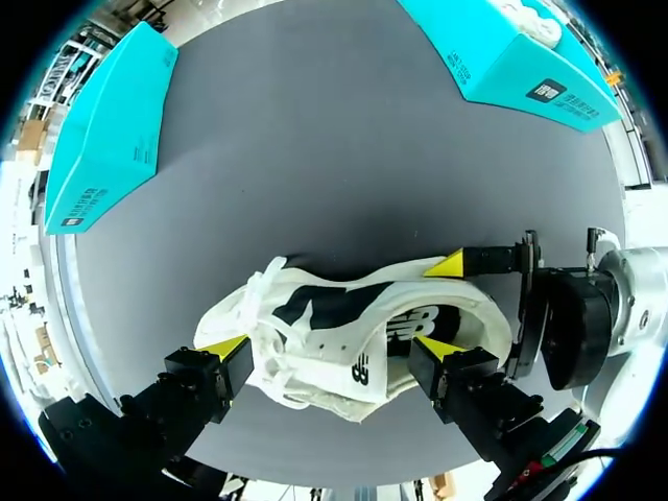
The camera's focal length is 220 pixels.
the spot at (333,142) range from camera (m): 0.21
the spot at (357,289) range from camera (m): 0.17
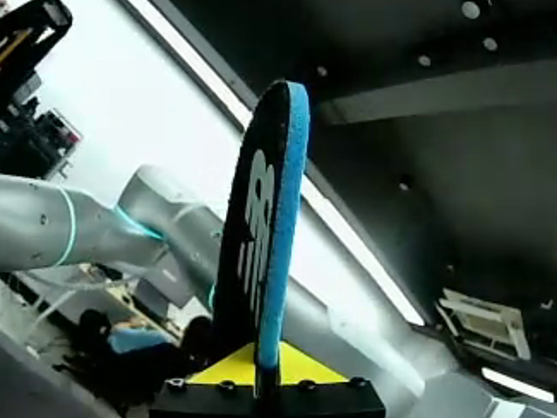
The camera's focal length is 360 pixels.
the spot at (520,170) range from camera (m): 2.35
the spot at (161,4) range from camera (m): 2.50
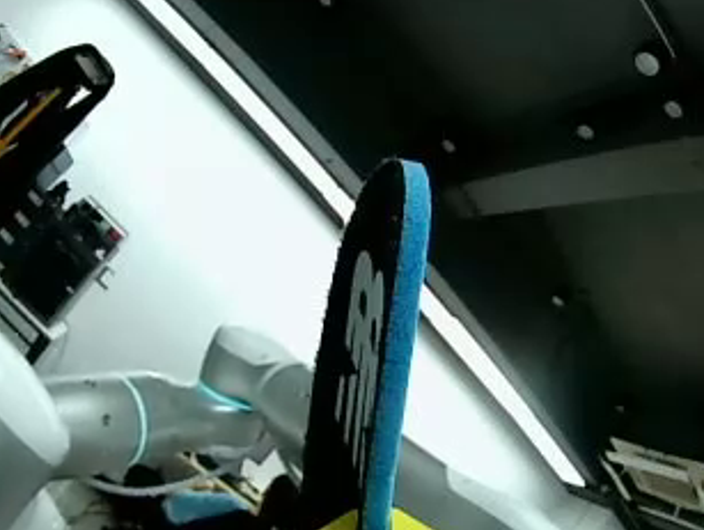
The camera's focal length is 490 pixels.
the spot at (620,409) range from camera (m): 3.79
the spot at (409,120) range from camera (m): 3.30
